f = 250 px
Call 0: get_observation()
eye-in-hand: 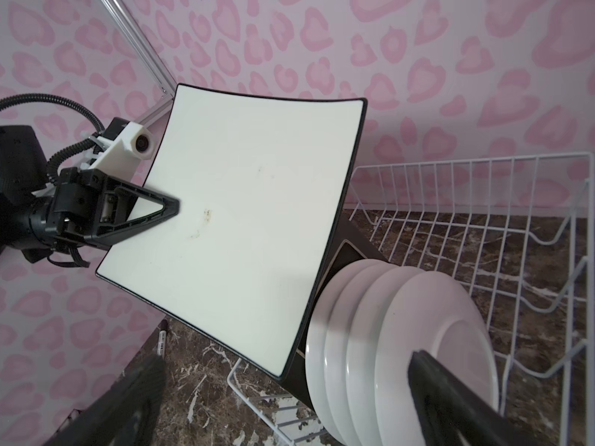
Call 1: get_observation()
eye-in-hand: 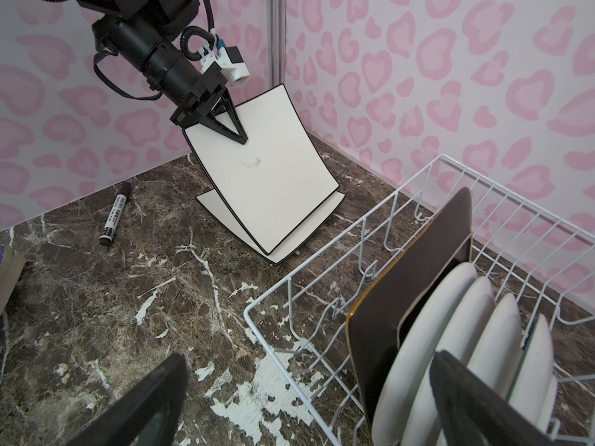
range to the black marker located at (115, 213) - 463 mm
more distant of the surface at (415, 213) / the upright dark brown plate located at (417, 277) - the surface at (415, 213)
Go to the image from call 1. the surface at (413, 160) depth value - 548 mm
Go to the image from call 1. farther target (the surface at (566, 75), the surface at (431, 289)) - the surface at (566, 75)
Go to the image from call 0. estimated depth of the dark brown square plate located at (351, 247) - 320 mm
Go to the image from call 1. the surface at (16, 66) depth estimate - 406 mm
